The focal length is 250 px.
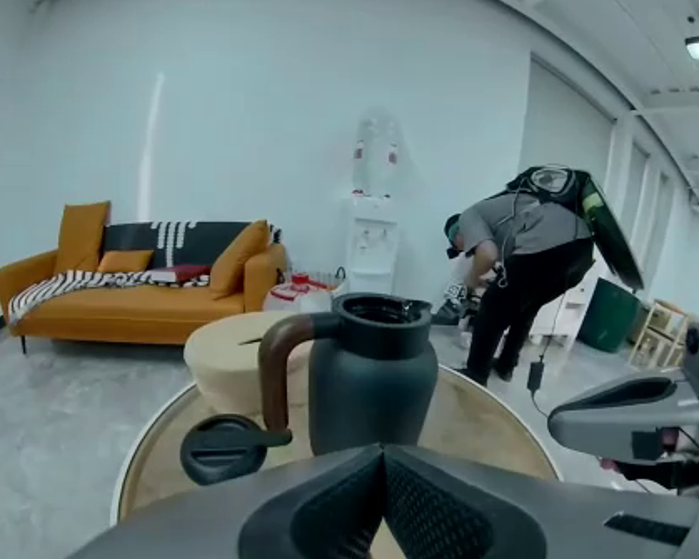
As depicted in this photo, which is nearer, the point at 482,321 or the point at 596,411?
the point at 596,411

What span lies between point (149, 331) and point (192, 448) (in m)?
1.084

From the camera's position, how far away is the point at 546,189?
0.832m

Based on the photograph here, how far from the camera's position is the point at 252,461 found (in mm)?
204

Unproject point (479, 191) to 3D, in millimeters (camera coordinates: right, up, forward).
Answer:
(956, 699, 1747)

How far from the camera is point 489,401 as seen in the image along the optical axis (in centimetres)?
39.9

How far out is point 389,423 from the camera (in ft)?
0.650

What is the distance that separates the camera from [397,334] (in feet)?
0.646

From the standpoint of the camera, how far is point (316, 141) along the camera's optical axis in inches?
60.51

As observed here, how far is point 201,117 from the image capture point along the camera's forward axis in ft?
4.590

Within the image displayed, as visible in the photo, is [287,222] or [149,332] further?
[287,222]

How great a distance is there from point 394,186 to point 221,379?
1.515 meters

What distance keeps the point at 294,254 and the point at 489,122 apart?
172.1cm

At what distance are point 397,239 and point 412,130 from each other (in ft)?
2.578

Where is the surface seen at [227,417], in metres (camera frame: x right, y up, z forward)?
(-0.143, -0.152, 0.248)

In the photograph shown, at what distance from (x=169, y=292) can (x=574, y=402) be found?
136.8 cm

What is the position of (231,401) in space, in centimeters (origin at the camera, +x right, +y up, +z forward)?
(-16.3, -15.7, 30.0)

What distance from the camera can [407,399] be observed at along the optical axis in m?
0.198

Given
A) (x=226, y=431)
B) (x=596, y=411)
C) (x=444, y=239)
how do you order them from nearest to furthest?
(x=596, y=411), (x=226, y=431), (x=444, y=239)

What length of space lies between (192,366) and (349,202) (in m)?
1.303

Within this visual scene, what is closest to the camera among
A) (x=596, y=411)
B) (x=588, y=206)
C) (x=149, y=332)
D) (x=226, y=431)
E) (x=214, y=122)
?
(x=596, y=411)

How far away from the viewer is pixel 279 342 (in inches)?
7.44
